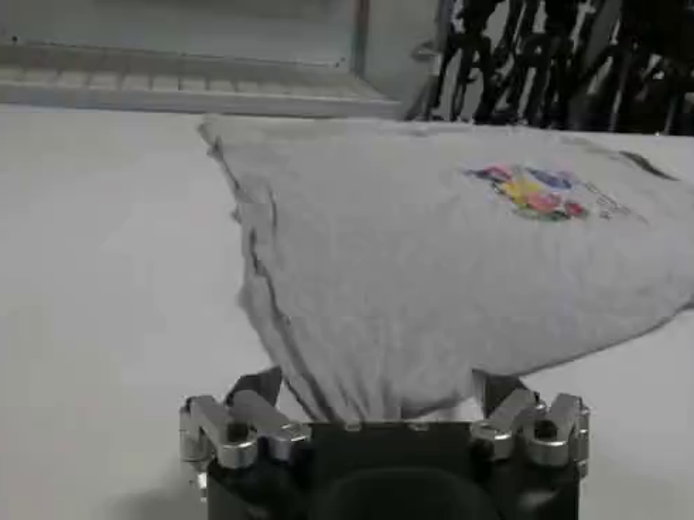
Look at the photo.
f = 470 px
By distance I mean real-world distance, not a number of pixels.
What's the length of the vector from the point at 632,437 to the point at 45,476?
Answer:
about 266 millimeters
What distance separates the point at 659,91 from the point at 129,411?
Answer:
about 1708 millimeters
What's the distance between the point at 437,26 and the point at 533,310?
Answer:
about 1181 millimeters
